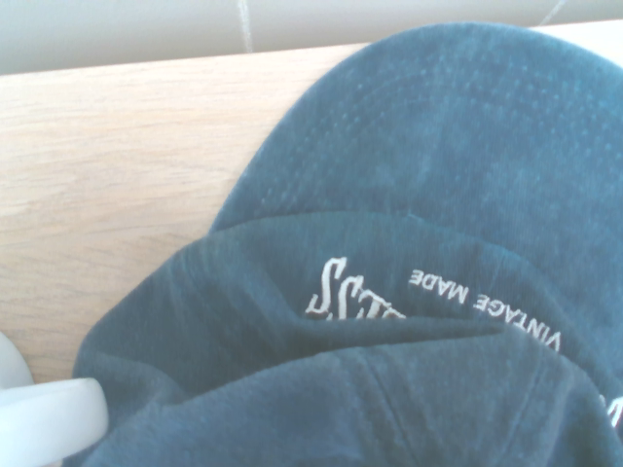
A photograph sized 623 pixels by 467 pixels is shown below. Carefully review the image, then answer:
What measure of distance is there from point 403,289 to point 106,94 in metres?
0.110

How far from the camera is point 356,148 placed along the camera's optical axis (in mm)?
185

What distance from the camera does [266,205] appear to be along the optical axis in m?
0.182

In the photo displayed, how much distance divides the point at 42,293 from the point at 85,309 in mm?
14

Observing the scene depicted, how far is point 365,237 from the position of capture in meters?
0.176

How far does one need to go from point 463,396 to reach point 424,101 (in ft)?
0.302

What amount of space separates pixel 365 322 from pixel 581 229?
7.4 centimetres

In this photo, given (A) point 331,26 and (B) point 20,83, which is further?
(A) point 331,26

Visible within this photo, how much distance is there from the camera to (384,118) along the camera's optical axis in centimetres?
18.6

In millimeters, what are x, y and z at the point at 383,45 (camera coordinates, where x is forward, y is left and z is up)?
(191, -23, 59)

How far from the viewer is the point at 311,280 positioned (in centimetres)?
17.1

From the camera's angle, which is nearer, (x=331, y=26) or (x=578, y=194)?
(x=578, y=194)

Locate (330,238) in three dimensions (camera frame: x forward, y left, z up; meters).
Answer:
(0.176, -0.005, -0.003)

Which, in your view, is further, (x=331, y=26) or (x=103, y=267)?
(x=331, y=26)

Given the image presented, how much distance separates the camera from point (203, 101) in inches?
7.36

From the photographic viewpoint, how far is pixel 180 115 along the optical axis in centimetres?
18.6

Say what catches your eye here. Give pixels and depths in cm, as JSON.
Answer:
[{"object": "cap", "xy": [438, 186], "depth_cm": 18.3}]

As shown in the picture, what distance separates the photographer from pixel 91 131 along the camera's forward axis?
0.607 feet
